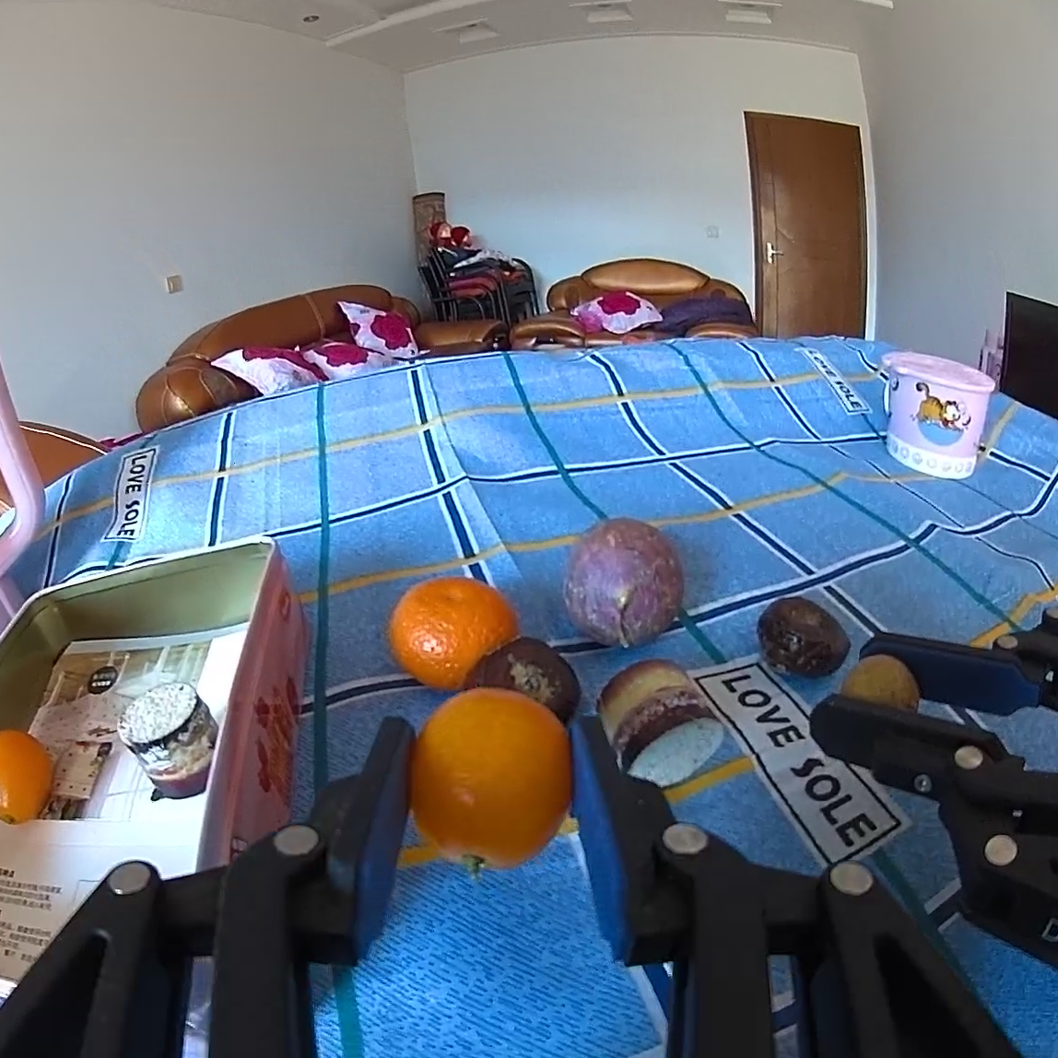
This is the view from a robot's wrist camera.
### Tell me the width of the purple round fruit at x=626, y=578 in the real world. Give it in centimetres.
about 4.5 centimetres

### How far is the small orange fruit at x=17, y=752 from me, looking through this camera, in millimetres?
about 155 millimetres

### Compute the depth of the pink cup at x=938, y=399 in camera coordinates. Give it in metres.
about 0.307 metres

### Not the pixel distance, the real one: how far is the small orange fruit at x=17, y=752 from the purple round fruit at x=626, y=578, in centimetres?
about 24.5 centimetres

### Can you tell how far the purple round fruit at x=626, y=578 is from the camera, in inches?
about 7.7 inches

